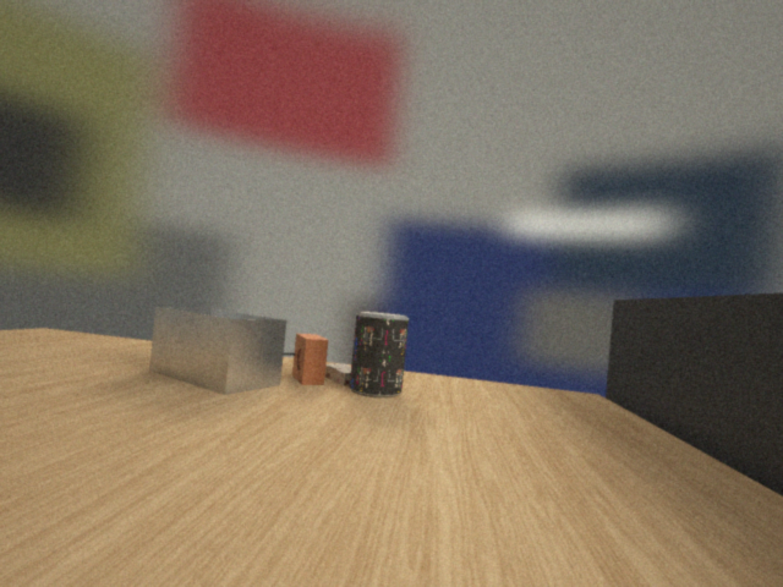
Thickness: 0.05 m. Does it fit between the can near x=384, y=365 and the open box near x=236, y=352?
yes

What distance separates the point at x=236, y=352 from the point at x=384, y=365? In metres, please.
~0.18 m

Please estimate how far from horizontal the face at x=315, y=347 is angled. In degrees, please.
~90 deg

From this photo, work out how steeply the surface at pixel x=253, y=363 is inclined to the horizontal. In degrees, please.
~90 deg

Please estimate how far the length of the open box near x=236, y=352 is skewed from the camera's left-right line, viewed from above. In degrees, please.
~31 deg

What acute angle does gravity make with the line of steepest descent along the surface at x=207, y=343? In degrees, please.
~0 deg

